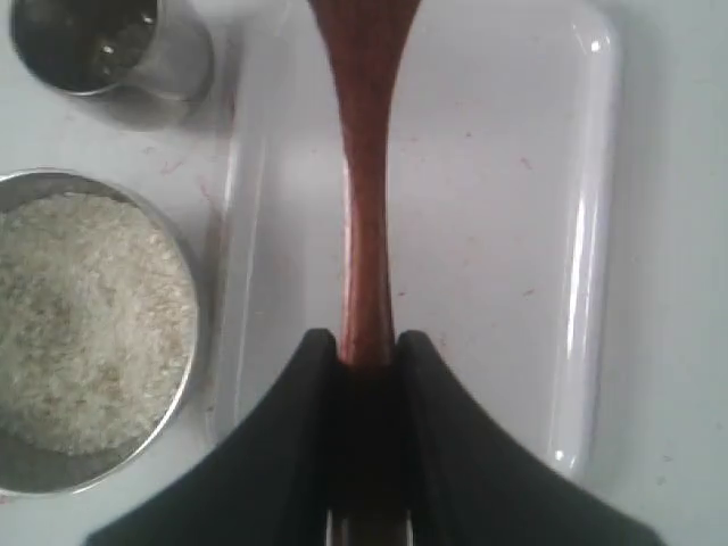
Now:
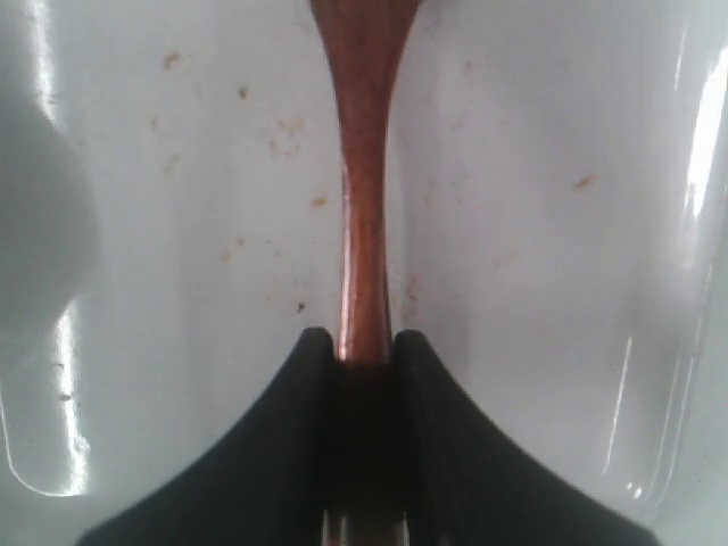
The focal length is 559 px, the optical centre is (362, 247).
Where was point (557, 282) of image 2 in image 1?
[522, 362]
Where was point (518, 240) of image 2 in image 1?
[500, 338]
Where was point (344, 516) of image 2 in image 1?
moved
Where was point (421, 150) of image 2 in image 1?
[450, 291]
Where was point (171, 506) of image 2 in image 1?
on the gripper
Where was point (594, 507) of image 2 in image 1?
on the gripper
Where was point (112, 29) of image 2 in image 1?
[316, 235]
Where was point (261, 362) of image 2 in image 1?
hidden
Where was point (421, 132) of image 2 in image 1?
[450, 283]
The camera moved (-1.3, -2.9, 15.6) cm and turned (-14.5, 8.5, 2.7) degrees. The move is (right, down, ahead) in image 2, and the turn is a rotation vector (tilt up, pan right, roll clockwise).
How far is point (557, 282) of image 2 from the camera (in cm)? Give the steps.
Match in image 1: (522, 362)
Lens distortion: small
Corrected for the turn = (522, 362) rotated by (14.5, -8.5, -2.7) degrees = (435, 212)
Parallax in x = 435 - 557 = -122 px
Pixels from centre = 435 - 362 = 73 px
Depth = (focal length * move right - pixels from centre * move ahead) / parallax = (559 * (-1.3) - 73 * 15.6) / (-122) = (-726.7 - 1138.8) / (-122) = -1865.5 / (-122) = 15.3 cm
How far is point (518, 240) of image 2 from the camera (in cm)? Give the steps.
Match in image 1: (500, 338)
Lens distortion: small
Corrected for the turn = (500, 338) rotated by (14.5, -8.5, -2.7) degrees = (414, 190)
Parallax in x = 414 - 518 = -104 px
Pixels from centre = 414 - 362 = 52 px
Depth = (focal length * move right - pixels from centre * move ahead) / parallax = (559 * (-1.3) - 52 * 15.6) / (-104) = (-726.7 - 811.2) / (-104) = -1537.9 / (-104) = 14.8 cm
